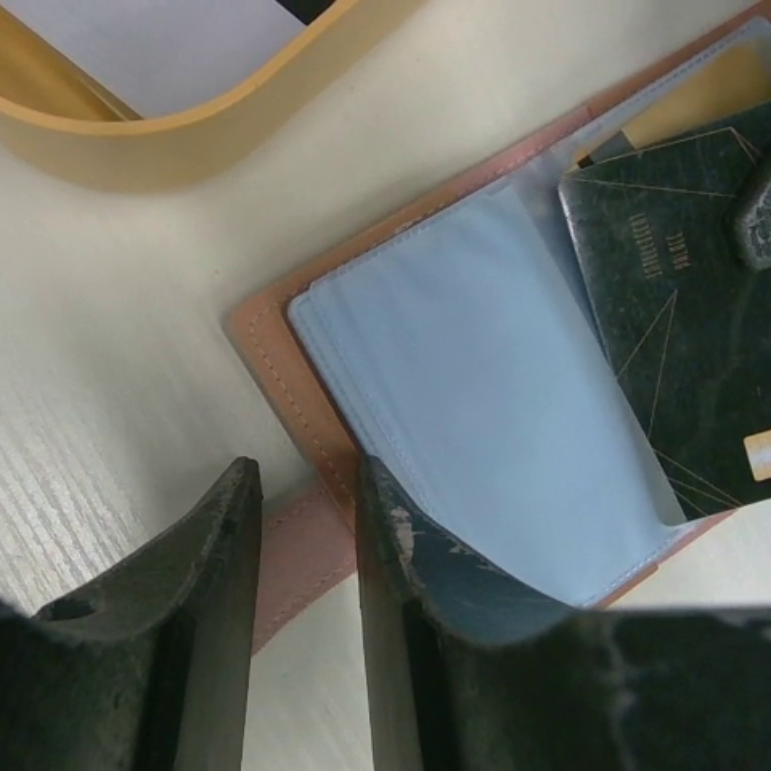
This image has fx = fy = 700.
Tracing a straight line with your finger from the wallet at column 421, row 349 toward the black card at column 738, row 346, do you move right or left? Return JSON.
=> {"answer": "right"}
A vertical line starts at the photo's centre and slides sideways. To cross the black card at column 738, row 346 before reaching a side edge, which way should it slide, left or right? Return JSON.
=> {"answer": "right"}
